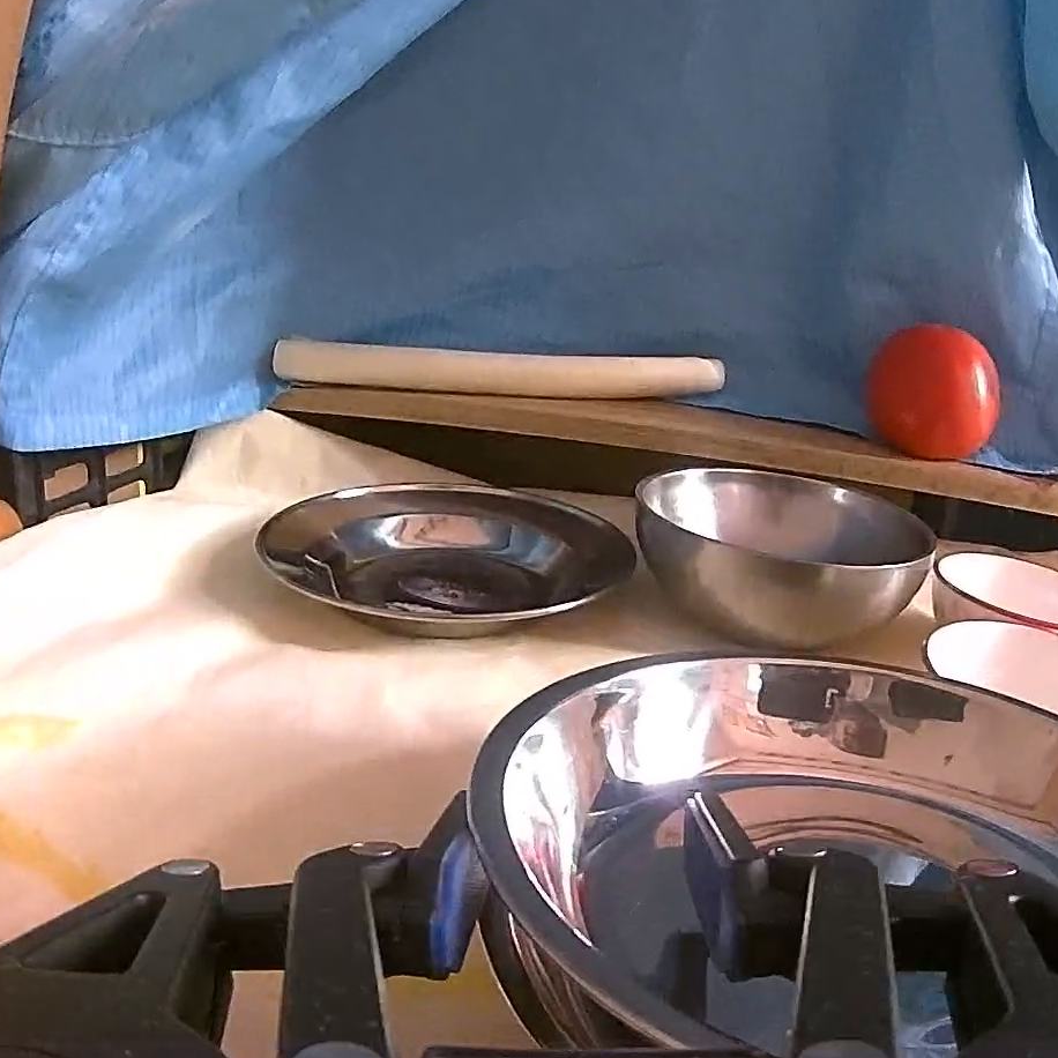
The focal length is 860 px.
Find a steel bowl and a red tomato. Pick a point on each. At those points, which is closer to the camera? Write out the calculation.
Steel bowl: pixel (770, 559), depth ≈ 30.5 cm
Red tomato: pixel (931, 382), depth ≈ 38.1 cm
Compare the depths: 30.5 < 38.1
Answer: steel bowl
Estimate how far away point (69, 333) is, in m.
0.30
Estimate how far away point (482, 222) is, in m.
0.42
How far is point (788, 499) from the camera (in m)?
0.38
